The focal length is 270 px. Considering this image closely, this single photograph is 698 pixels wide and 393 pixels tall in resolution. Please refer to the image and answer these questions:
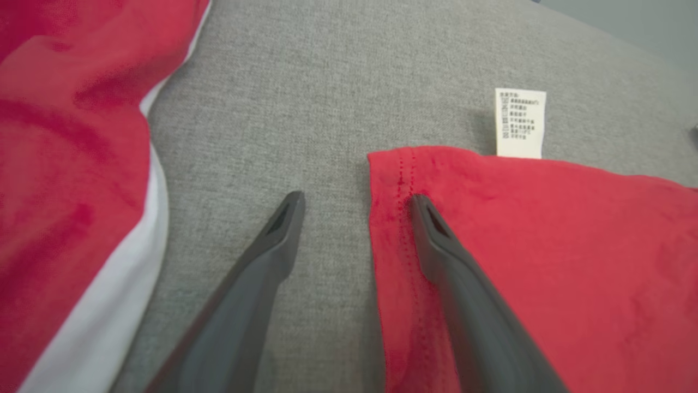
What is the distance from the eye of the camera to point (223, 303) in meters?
0.062

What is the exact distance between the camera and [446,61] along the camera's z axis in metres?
0.145

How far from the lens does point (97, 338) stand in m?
0.066

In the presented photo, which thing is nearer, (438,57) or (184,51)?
(184,51)

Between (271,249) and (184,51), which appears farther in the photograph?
(184,51)

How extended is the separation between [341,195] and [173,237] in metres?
0.059

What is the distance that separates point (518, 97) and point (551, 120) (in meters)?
0.049

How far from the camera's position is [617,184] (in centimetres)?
13.4

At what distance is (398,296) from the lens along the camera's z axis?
0.309 feet

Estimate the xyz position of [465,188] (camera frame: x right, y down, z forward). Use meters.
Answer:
(0.050, 0.000, 0.112)

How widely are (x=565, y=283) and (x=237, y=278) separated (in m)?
0.130

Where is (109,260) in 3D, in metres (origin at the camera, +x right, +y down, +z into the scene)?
(-0.066, 0.020, 0.070)

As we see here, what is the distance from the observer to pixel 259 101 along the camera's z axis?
11.0cm

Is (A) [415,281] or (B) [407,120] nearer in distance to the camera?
(A) [415,281]

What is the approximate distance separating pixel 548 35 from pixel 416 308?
0.223 m

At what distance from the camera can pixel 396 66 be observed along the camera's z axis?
0.135 meters

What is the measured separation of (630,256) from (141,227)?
20.4cm

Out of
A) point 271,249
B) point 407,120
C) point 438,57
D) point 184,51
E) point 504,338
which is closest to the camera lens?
point 504,338

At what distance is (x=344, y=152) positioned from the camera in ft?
0.362

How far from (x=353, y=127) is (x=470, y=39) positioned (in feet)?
0.349

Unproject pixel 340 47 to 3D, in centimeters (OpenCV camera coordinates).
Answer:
(-0.4, -6.9, 13.1)

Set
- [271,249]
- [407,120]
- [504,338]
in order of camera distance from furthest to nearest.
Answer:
1. [407,120]
2. [271,249]
3. [504,338]

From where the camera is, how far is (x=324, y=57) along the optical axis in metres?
0.126
